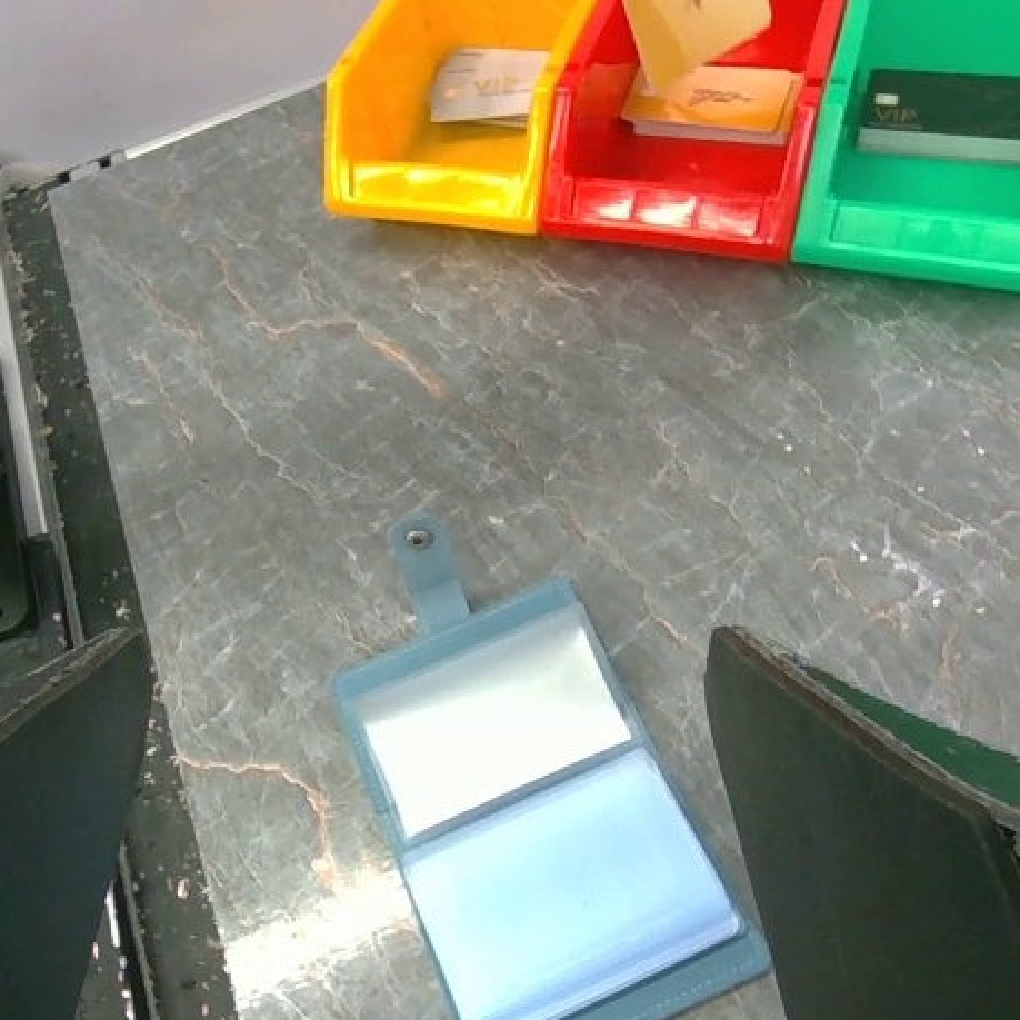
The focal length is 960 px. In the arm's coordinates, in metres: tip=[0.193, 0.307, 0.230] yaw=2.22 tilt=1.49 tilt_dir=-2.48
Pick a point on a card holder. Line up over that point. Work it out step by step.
Card holder: pixel (587, 932)
Going straight down, the gripper lands at: (526, 937)
Error right in the picture ≈ 0.020 m
Error up in the picture ≈ 0.001 m
Picture right, in the arm's axes = (cos(yaw), sin(yaw)) = (cos(2.22), sin(2.22)) = (-0.605, 0.797)
Picture up, in the arm's axes = (-sin(yaw), cos(yaw)) = (-0.797, -0.605)
Move = error right × picture right + error up × picture up = 0.020 × (-0.605, 0.797) + 0.001 × (-0.797, -0.605) = (-0.013, 0.015) m
New position = tip + move = (0.193, 0.307) + (-0.013, 0.015) = (0.180, 0.322) m
Length of the move = √((-0.013)² + 0.015²) = 0.01985 m
Already lined up (within 0.02 m)? 0.01985 < 0.02, so yes
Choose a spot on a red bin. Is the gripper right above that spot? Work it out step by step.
Red bin: pixel (638, 190)
Going straight down, the gripper lands at: (526, 937)
Error right in the picture ≈ 0.074 m
Error up in the picture ≈ 0.326 m
Picture right, in the arm's axes = (cos(yaw), sin(yaw)) = (cos(2.22), sin(2.22)) = (-0.605, 0.797)
Picture up, in the arm's axes = (-sin(yaw), cos(yaw)) = (-0.797, -0.605)
Move = error right × picture right + error up × picture up = 0.074 × (-0.605, 0.797) + 0.326 × (-0.797, -0.605) = (-0.305, -0.138) m
New position = tip + move = (0.193, 0.307) + (-0.305, -0.138) = (-0.112, 0.169) m
Length of the move = √((-0.305)² + (-0.138)²) = 0.335 m
Lined up (within 0.02 m)? 0.335 ≥ 0.02, so no
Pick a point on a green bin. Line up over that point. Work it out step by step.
Green bin: pixel (972, 223)
Going straight down, the gripper lands at: (526, 937)
Error right in the picture ≈ 0.210 m
Error up in the picture ≈ 0.275 m
Picture right, in the arm's axes = (cos(yaw), sin(yaw)) = (cos(2.22), sin(2.22)) = (-0.605, 0.797)
Picture up, in the arm's axes = (-sin(yaw), cos(yaw)) = (-0.797, -0.605)
Move = error right × picture right + error up × picture up = 0.210 × (-0.605, 0.797) + 0.275 × (-0.797, -0.605) = (-0.346, 0.001) m
New position = tip + move = (0.193, 0.307) + (-0.346, 0.001) = (-0.153, 0.308) m
Length of the move = √((-0.346)² + 0.001²) = 0.346 m
Already lined up (within 0.02 m)? 0.346 ≥ 0.02, so no
